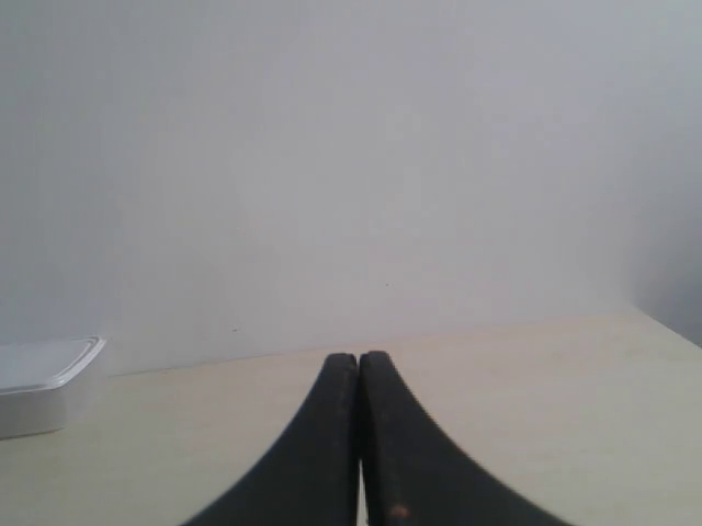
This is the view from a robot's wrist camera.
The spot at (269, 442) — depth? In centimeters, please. The estimated depth of the spot at (269, 442) from the camera is 52.8 centimeters.
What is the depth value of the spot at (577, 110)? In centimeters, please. The camera sees the spot at (577, 110) at a depth of 64.0 centimeters.
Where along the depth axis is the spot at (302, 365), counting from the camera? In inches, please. From where the picture was taken, the spot at (302, 365) is about 26.6 inches away.
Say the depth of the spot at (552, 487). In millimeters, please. The camera sees the spot at (552, 487) at a depth of 429 millimeters.
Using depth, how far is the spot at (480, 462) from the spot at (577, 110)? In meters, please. Going straight from the spot at (480, 462) to the spot at (577, 110) covers 0.416 meters.
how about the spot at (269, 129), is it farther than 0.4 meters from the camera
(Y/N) Y.
